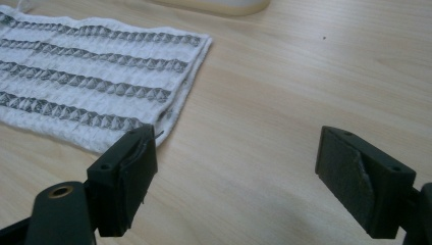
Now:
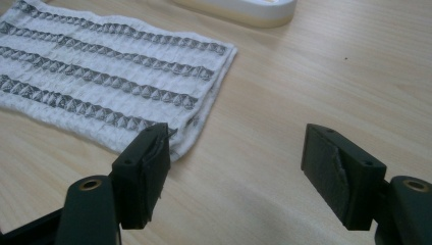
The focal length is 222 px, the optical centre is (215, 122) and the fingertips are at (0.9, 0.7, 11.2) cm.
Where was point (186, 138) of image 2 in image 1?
[159, 132]
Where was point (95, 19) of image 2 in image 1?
[71, 24]
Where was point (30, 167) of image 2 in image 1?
[4, 174]
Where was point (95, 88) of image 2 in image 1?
[70, 90]
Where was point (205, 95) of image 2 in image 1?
[178, 87]
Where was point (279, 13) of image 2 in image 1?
[256, 0]
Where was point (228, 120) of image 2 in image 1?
[203, 111]
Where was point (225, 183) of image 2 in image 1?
[209, 177]
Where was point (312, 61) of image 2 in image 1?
[289, 44]
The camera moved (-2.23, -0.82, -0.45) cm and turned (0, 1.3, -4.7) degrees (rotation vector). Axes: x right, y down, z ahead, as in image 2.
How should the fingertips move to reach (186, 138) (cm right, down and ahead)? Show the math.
In image 1: (159, 132)
Lens distortion: small
Corrected for the turn = (159, 132) rotated by (0, -1.3, 4.7) degrees = (153, 127)
Parallax in x = 153 - 186 = -33 px
Pixels from centre = 153 - 215 = -62 px
Depth = (focal length * move right - pixels from centre * move ahead) / parallax = (222 * (-2.23) - (-62) * (-0.45)) / (-33) = (-495.06 - 27.9) / (-33) = -522.96 / (-33) = 15.8 cm
Right of the camera = (x - centre x) * depth / focal length = (186 - 215) * 15.8 / 222 = -2.1 cm
Down from the camera = (y - centre y) * depth / focal length = (138 - 122) * 15.8 / 222 = 1.1 cm
From the fingertips = (right, down, depth) - fingertips = (-2.1, 1.1, 15.8) - (0.9, 0.7, 11.2) = (-3.0, 0.4, 4.6) cm
Between the fingers? no
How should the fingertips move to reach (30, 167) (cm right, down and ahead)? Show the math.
In image 1: (4, 174)
Lens distortion: small
Corrected for the turn = (4, 174) rotated by (0, -1.3, 4.7) degrees = (-9, 157)
Parallax in x = -9 - 30 = -39 px
Pixels from centre = -9 - 215 = -224 px
Depth = (focal length * move right - pixels from centre * move ahead) / parallax = (222 * (-2.23) - (-224) * (-0.45)) / (-39) = (-495.06 - 100.8) / (-39) = -595.86 / (-39) = 15.3 cm
Right of the camera ≈ -12.9 cm
Down from the camera ≈ 3.2 cm
From the fingertips = (right, down, depth) - fingertips = (-12.9, 3.2, 15.3) - (0.9, 0.7, 11.2) = (-13.8, 2.5, 4.1) cm
Between the fingers? no
